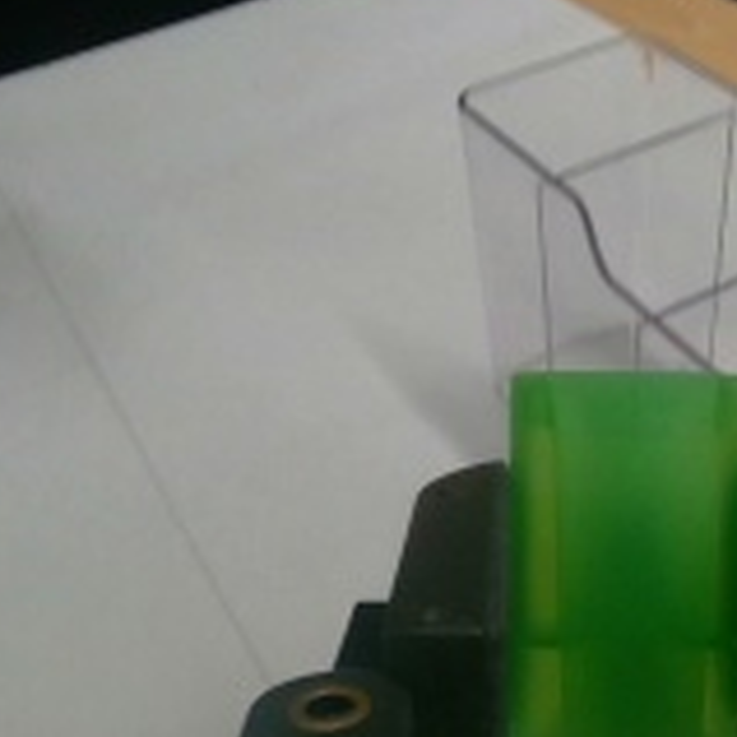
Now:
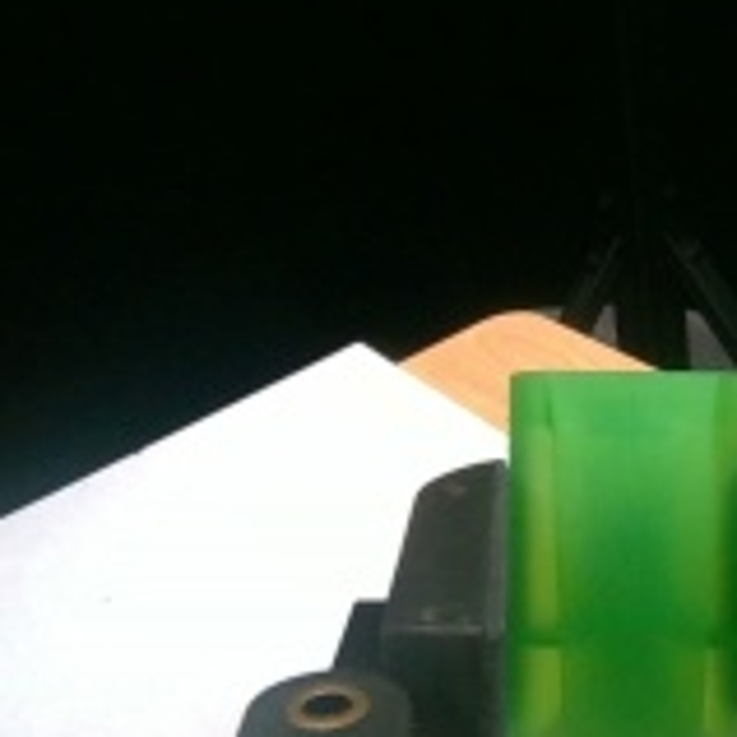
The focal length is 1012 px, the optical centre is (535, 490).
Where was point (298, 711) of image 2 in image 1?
on the gripper
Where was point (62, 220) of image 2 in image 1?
out of view
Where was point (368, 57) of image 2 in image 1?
out of view
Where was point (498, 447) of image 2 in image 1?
[576, 23]
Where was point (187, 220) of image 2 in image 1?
out of view
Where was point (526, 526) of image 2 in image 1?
on the gripper
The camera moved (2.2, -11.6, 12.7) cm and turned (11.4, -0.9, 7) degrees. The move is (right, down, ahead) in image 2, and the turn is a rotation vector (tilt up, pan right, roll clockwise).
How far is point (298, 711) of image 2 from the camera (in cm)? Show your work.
Match in image 1: it moves with the camera, so can't triangulate
Depth by eye ≈ 7.0 cm
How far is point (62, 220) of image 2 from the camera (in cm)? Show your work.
Match in image 1: out of view, so can't triangulate
Depth by eye ≈ 86.3 cm
